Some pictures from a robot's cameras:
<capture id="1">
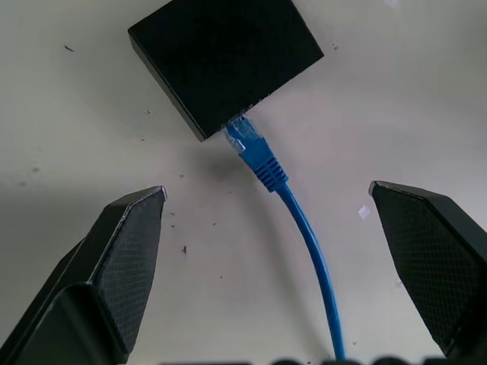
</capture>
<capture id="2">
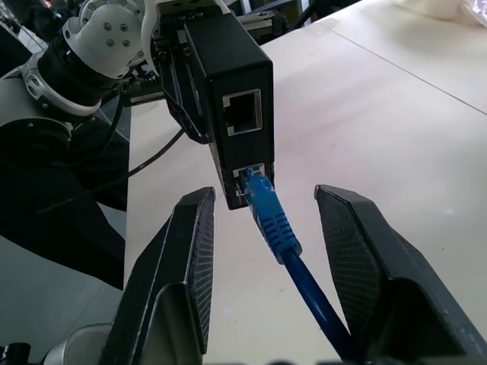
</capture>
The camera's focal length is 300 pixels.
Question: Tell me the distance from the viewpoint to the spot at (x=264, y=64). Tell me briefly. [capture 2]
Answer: The depth is 9.0cm.

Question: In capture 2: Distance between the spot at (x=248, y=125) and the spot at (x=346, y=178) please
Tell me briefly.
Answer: Close to 22.0cm.

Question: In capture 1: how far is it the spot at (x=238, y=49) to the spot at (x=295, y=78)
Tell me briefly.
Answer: Somewhere around 2.7cm.

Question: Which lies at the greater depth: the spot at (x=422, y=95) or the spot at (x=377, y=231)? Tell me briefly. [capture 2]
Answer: The spot at (x=422, y=95), I'd say.

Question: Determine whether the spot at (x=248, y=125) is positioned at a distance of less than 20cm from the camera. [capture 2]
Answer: Yes.

